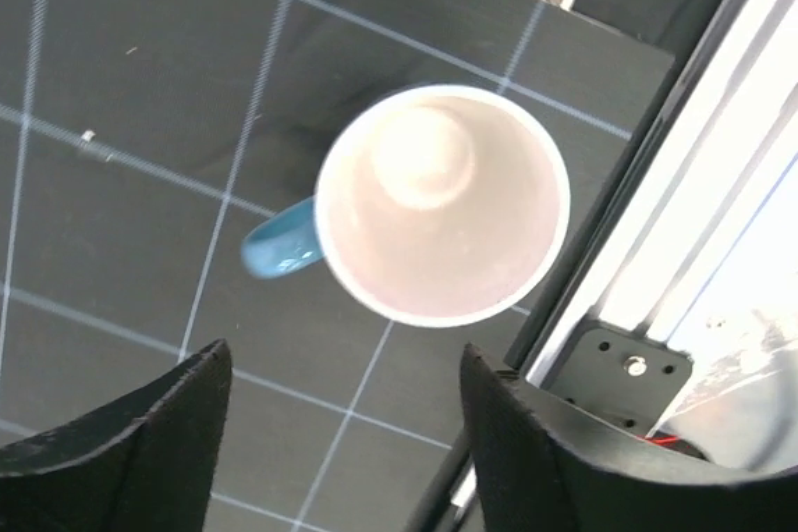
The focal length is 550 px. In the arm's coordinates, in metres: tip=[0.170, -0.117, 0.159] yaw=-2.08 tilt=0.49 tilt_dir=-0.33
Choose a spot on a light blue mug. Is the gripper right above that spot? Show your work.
Light blue mug: pixel (437, 212)
Spot straight below the gripper: (358, 291)
Offset right in the image ≈ 0.032 m
Offset up in the image ≈ 0.005 m
Image right, in the arm's axes = (cos(yaw), sin(yaw)) = (cos(-2.08), sin(-2.08)) = (-0.487, -0.873)
Image up, in the arm's axes = (-sin(yaw), cos(yaw)) = (0.873, -0.487)
Move = offset right × image right + offset up × image up = 0.032 × (-0.487, -0.873) + 0.005 × (0.873, -0.487) = (-0.011, -0.030) m
Goal = tip + move = (0.170, -0.117) + (-0.011, -0.030) = (0.159, -0.147) m
Length of the move = √((-0.011)² + (-0.030)²) = 0.032 m
Lined up (within 0.02 m)? 0.032 ≥ 0.02, so no
